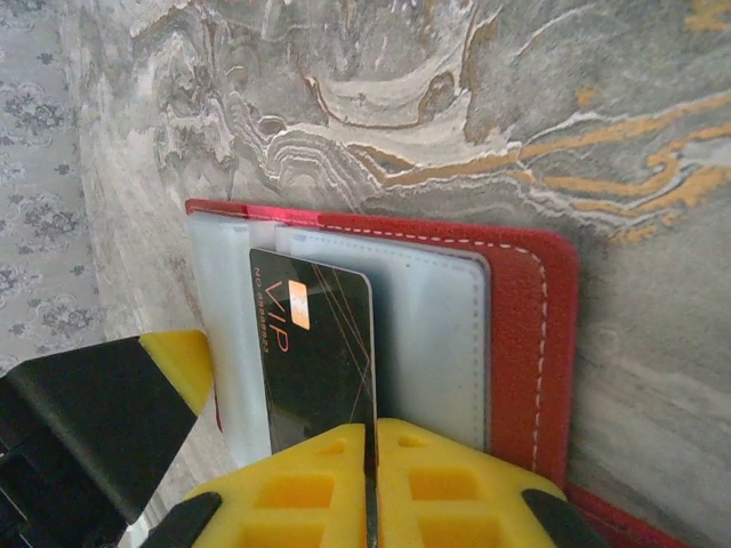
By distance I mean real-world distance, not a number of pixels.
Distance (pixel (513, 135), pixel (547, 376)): 4 centimetres.
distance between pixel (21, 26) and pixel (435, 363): 59 centimetres.
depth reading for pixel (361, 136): 10 centimetres.
